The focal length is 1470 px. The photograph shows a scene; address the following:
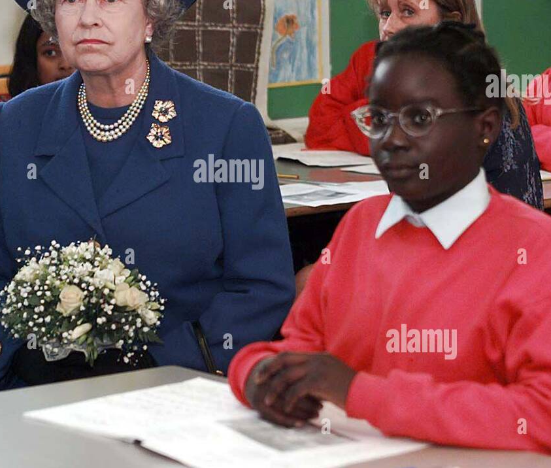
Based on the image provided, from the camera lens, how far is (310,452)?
6.51 ft

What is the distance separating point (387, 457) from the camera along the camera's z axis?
6.53 ft

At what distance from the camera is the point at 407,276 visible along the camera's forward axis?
2.23 meters

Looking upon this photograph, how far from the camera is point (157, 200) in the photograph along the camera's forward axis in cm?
321

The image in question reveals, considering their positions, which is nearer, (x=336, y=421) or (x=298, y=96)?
(x=336, y=421)

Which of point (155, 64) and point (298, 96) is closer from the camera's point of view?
point (155, 64)

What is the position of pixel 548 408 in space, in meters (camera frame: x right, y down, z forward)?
(0.37, 0.23, 2.00)

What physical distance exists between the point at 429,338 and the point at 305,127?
5006 millimetres

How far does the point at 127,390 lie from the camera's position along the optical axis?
7.89 feet

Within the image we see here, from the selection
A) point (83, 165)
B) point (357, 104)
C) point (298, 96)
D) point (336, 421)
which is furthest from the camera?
point (298, 96)

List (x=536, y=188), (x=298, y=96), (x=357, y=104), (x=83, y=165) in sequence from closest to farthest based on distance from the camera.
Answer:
(x=83, y=165)
(x=536, y=188)
(x=357, y=104)
(x=298, y=96)

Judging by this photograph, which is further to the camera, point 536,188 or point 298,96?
point 298,96

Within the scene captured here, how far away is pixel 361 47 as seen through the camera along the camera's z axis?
613 cm

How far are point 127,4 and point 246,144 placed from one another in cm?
40

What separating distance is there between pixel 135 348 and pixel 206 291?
0.31 meters

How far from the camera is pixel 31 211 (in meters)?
3.20

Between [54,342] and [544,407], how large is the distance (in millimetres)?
1156

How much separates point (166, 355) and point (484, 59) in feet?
3.74

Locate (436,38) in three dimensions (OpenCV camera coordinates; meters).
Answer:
(0.24, -0.30, 2.23)

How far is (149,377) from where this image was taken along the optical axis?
2.50 meters

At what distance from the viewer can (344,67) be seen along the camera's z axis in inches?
286

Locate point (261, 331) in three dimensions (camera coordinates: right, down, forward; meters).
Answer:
(-0.03, 0.21, 3.19)

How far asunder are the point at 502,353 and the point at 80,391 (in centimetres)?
70
